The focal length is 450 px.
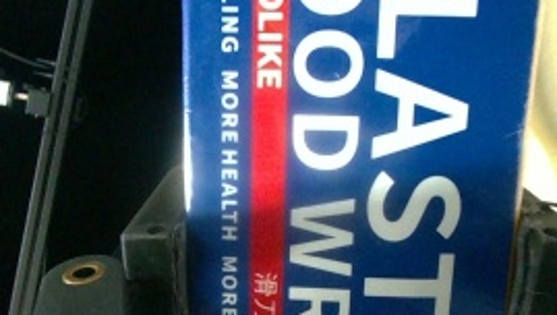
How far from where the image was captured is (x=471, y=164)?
0.237ft

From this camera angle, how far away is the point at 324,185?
0.243 feet

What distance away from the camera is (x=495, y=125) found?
71 millimetres

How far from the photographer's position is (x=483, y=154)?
0.07m

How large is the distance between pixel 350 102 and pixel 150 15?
907 mm

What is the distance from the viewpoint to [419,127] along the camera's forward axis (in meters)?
0.07

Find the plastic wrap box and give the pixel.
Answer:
(357, 173)

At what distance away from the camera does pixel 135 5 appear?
0.88m

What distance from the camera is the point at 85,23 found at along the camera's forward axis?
32.74 inches

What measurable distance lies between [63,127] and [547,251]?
0.90 meters

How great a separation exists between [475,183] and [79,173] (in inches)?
36.38

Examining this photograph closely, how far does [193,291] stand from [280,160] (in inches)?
1.10

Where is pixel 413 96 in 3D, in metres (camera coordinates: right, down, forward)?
(0.021, -0.010, 0.071)

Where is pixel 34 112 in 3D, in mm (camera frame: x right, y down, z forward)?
(-442, -80, 824)

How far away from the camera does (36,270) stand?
2.845 feet
